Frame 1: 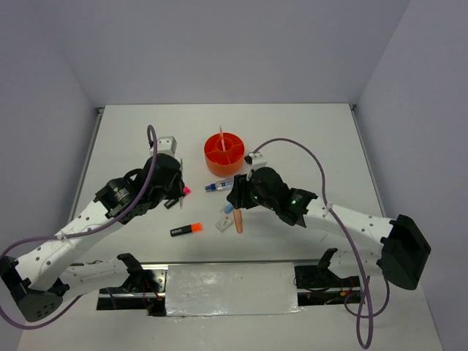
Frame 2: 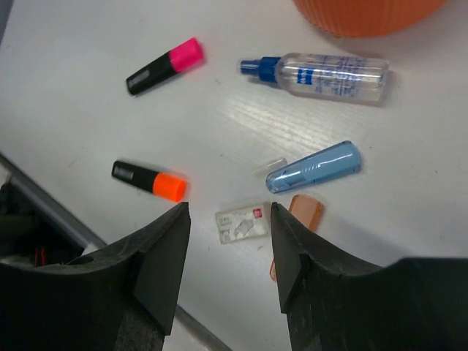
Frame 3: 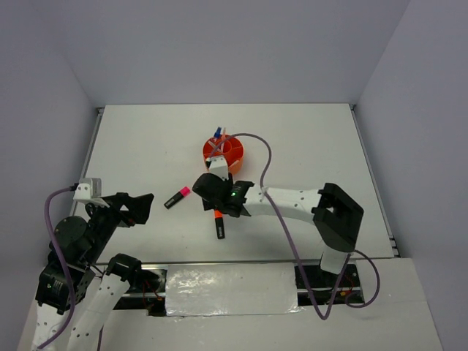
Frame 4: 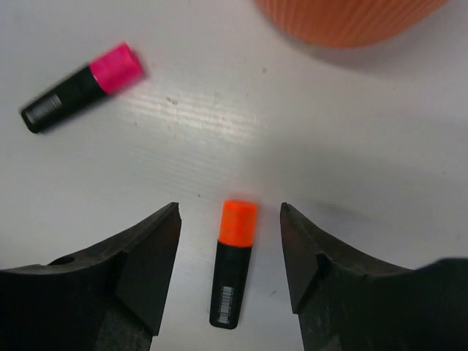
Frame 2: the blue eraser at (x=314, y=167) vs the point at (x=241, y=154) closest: The blue eraser at (x=314, y=167)
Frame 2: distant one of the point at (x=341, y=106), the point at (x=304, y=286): The point at (x=341, y=106)
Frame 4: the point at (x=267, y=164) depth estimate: 22.8 centimeters
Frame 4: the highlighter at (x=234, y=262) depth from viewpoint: 22.1 centimeters
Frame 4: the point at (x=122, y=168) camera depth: 23.8 centimeters
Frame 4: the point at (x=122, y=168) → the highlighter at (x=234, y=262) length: 11.9 centimeters
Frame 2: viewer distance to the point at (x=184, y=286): 31.4 centimeters
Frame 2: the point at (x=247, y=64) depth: 26.8 centimeters
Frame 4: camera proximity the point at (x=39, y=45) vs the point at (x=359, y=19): The point at (x=359, y=19)
